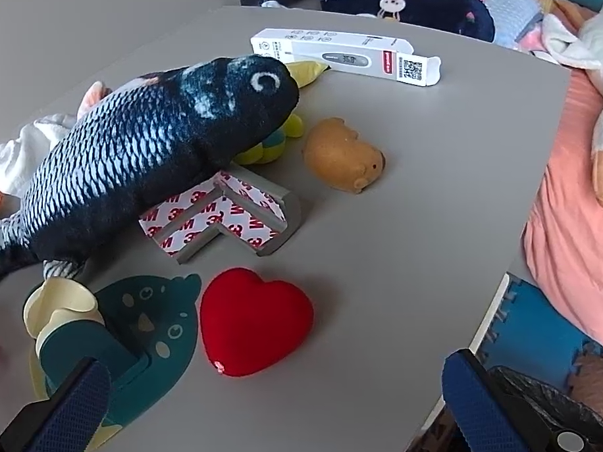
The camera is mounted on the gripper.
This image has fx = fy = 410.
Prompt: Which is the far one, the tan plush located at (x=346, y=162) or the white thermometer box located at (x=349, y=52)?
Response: That would be the white thermometer box.

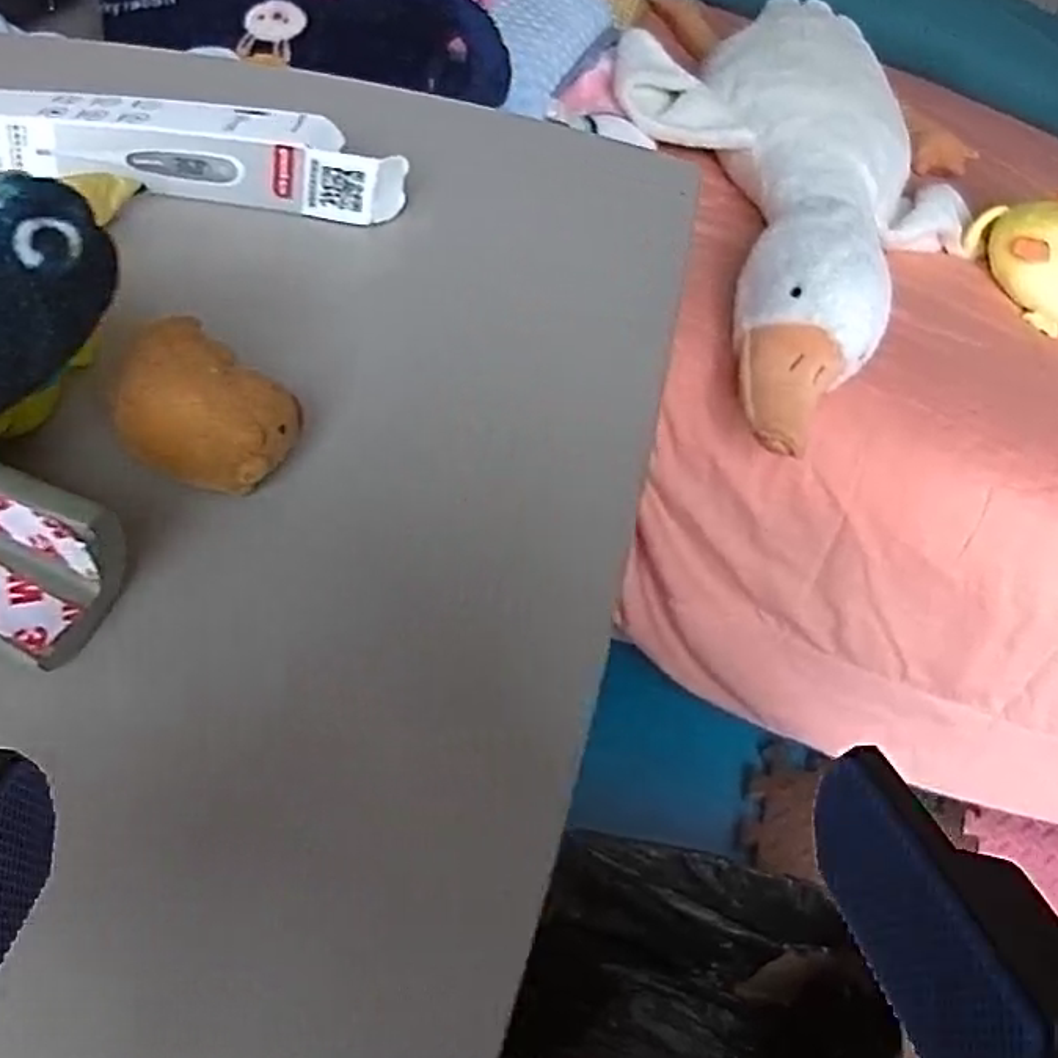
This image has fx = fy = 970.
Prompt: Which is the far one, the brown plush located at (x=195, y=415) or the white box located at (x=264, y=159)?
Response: That would be the white box.

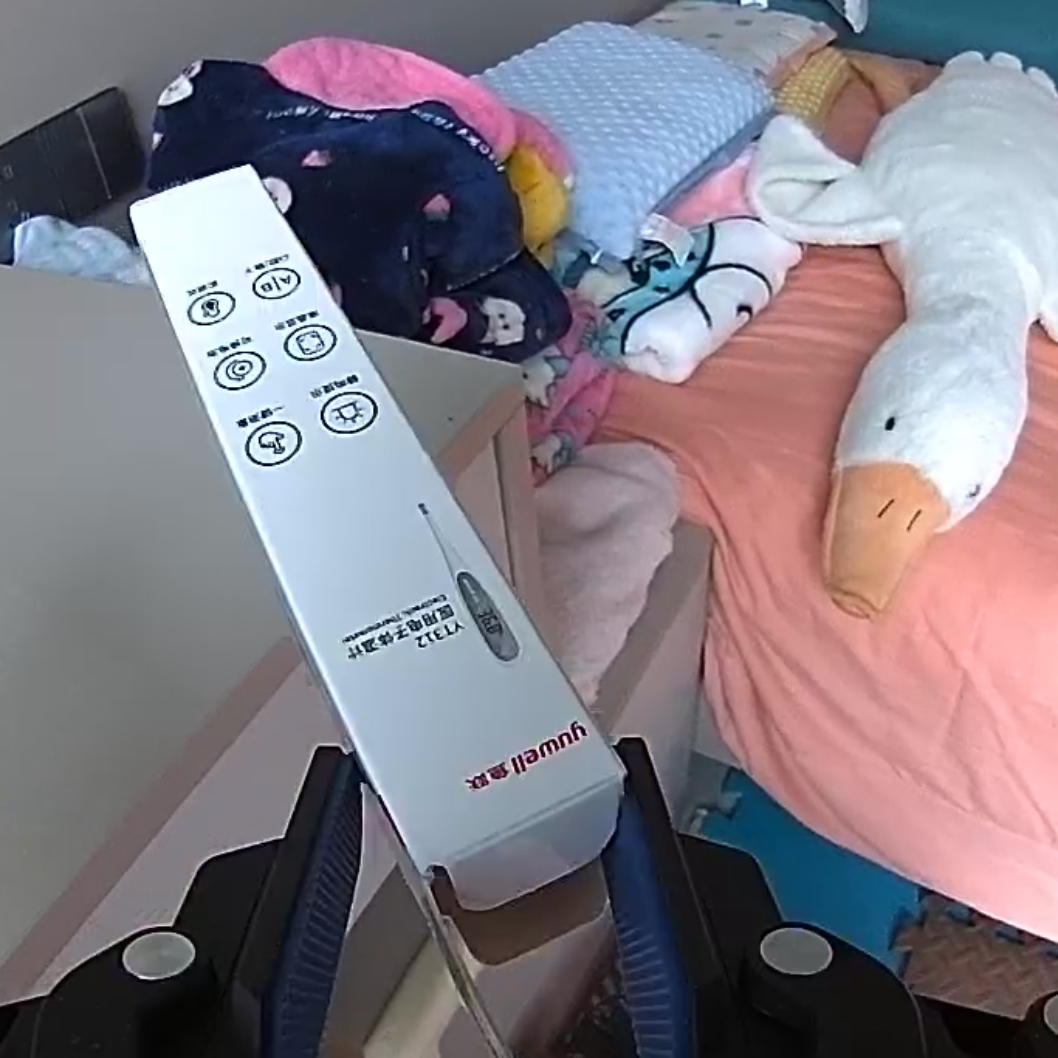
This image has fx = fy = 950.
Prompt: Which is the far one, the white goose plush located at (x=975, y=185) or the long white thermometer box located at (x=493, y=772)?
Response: That would be the white goose plush.

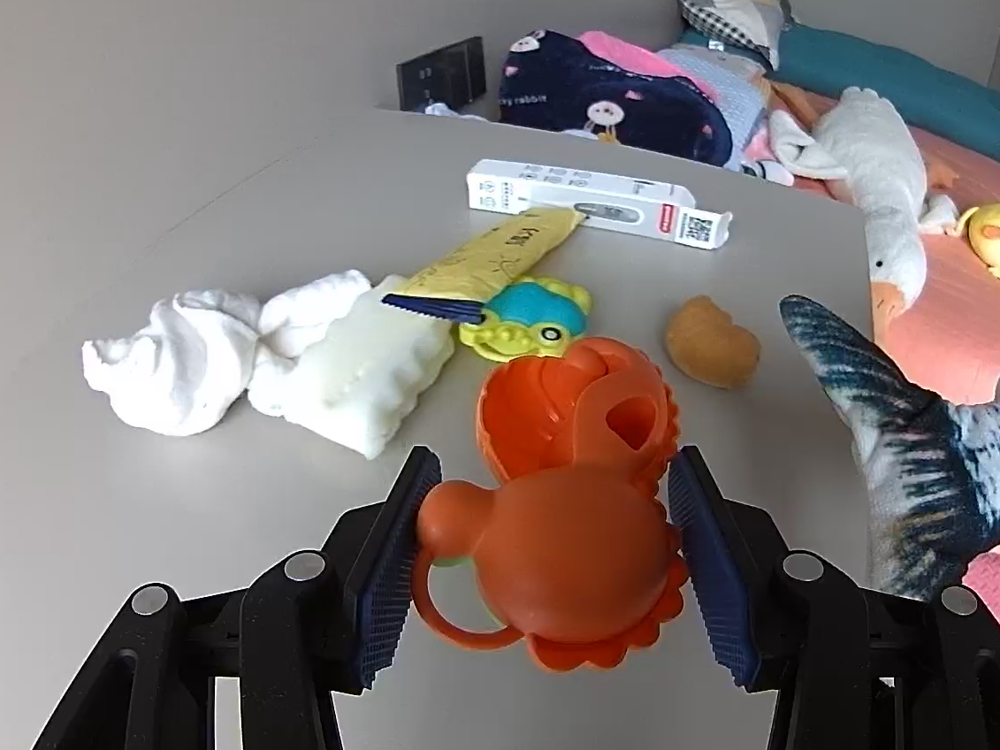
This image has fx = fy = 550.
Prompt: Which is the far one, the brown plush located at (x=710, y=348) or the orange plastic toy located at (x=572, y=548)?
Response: That would be the brown plush.

